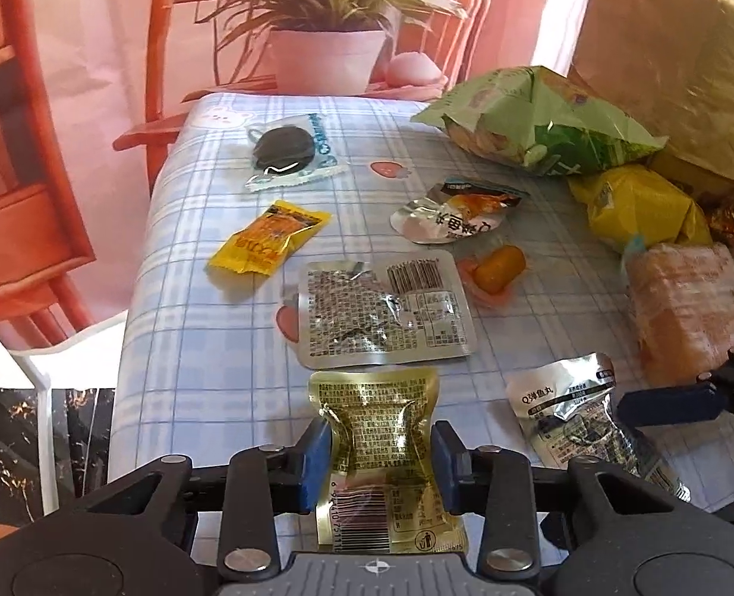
more distant: the surface at [116, 546] or the surface at [637, 151] = The surface at [637, 151]
depth order the surface at [711, 490] vs the surface at [506, 10] - farther = The surface at [506, 10]
the surface at [638, 381] / the surface at [116, 546] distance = 24.6 centimeters
lens-to-surface at [638, 381] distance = 21.0 centimeters
the surface at [131, 199] z distance from camera = 46.3 centimeters
the surface at [628, 208] distance from lens = 23.5 centimeters
distance the surface at [131, 199] to the surface at [711, 490] = 58.7 centimeters
